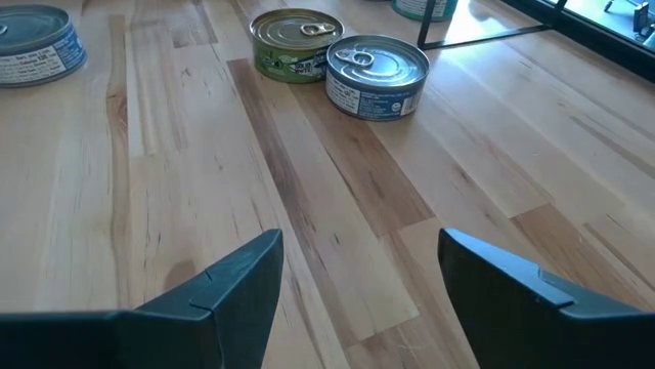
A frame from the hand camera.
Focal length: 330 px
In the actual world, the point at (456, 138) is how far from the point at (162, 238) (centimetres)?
about 22.1 centimetres
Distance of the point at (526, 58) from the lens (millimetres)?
about 367 millimetres
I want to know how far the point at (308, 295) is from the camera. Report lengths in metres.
about 0.173 metres
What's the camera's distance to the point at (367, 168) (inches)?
about 9.3 inches
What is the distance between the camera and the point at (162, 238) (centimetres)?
about 18.9 centimetres
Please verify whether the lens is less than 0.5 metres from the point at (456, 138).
yes
